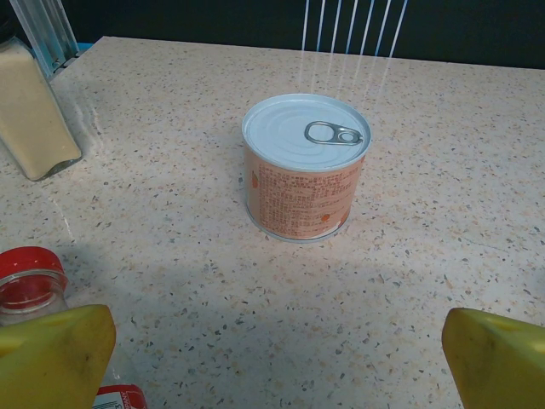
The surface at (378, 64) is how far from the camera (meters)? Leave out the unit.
0.394

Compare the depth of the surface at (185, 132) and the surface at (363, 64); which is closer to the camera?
surface at (185, 132)

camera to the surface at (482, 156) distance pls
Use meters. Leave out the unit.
0.280

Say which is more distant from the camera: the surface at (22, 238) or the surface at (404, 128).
surface at (404, 128)

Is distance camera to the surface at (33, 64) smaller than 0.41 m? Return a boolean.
true

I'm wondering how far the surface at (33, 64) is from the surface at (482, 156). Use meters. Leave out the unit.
0.338

